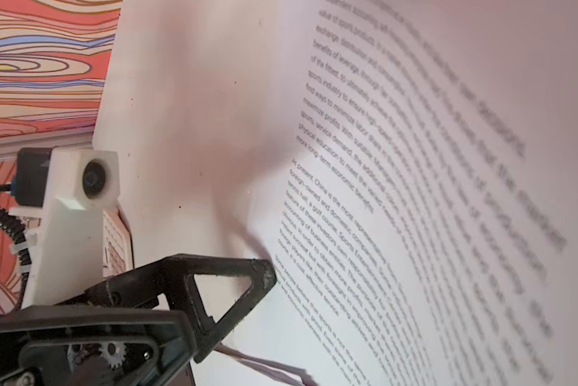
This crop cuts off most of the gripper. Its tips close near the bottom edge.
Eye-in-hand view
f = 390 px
Question: What about the paper @ (556, 194), within 20 cm of the jaw tips?
Answer: yes

